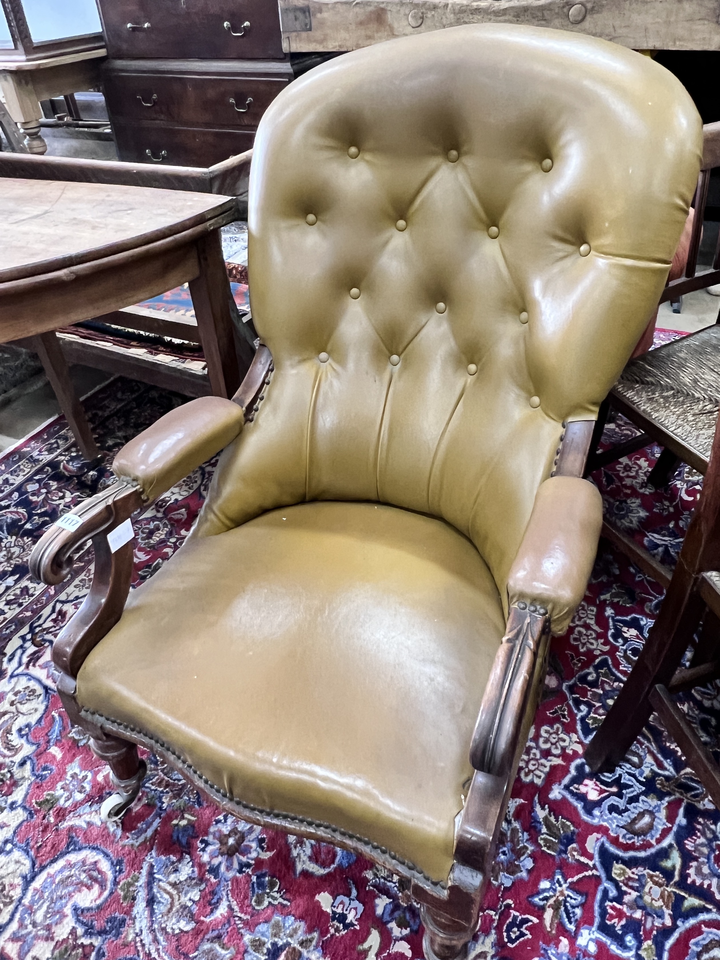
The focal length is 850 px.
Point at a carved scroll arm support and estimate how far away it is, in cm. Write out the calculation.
Location: (131, 496)
Edge pixels: (53, 661), (260, 347)
Apparent size = √((260 - 53)² + (661 - 347)²) = 376 px
Actual size ≈ 50.3 cm
Depth = focal length × actual size / apparent size = 850 × 50.3 / 376 = 113.7 cm
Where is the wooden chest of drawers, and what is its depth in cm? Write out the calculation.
Location: (189, 108)
Edge pixels: (111, 117), (291, 79)
Apparent size = √((291 - 111)² + (117 - 79)²) = 184 px
Actual size ≈ 57.5 cm
Depth = focal length × actual size / apparent size = 850 × 57.5 / 184 = 265.6 cm
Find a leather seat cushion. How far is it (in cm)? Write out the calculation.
Location: (317, 669)
Edge pixels: (115, 626), (478, 704)
Apparent size = √((478 - 115)² + (704 - 626)²) = 371 px
Actual size ≈ 47.5 cm
Depth = focal length × actual size / apparent size = 850 × 47.5 / 371 = 108.8 cm
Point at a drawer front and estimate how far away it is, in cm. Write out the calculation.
Location: (189, 99)
Edge pixels: (105, 97), (274, 99)
Apparent size = √((274 - 105)² + (99 - 97)²) = 169 px
Actual size ≈ 52.0 cm
Depth = focal length × actual size / apparent size = 850 × 52.0 / 169 = 261.5 cm
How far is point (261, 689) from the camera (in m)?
1.059
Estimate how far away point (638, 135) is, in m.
1.029
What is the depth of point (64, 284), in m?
1.257
